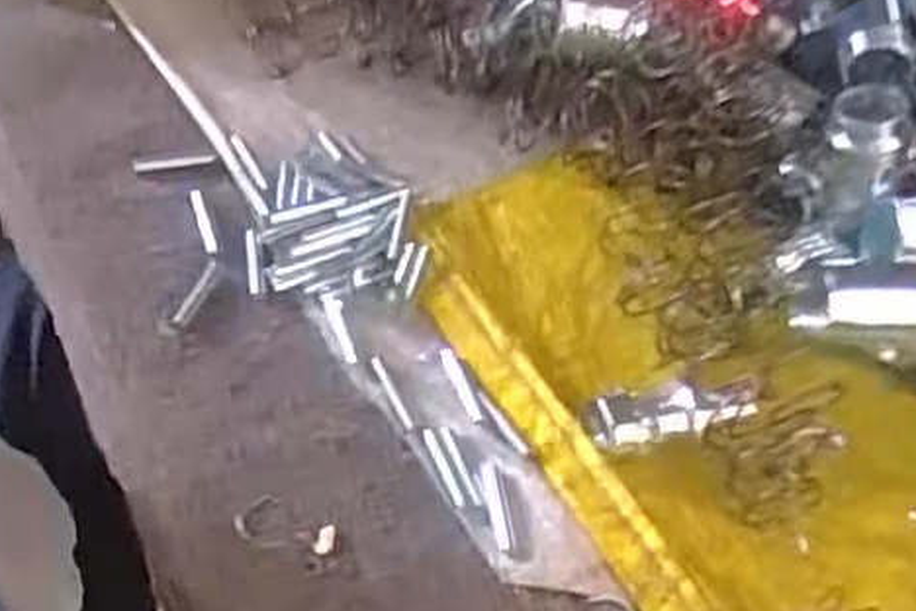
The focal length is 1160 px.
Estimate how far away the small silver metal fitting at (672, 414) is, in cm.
36.0
